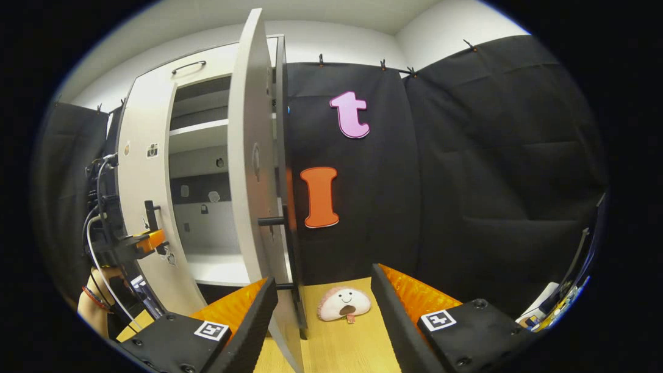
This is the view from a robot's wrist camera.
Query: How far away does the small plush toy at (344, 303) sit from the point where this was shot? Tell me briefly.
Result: 0.284 metres, roughly.
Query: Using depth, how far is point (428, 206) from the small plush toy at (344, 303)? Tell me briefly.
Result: 0.353 metres
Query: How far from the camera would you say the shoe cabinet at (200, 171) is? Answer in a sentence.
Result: I'd say 0.295 metres.
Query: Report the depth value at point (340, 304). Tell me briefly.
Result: Depth: 0.283 metres.
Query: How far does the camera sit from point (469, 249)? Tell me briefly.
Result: Depth: 0.363 metres.
